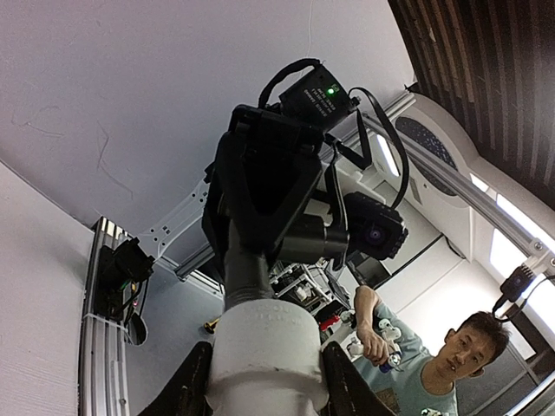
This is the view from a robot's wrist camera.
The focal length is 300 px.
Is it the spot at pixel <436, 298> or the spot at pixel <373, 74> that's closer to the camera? the spot at pixel <373, 74>
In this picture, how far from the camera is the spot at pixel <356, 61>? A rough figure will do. approximately 67 cm
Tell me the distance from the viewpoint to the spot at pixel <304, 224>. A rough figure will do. approximately 16 cm
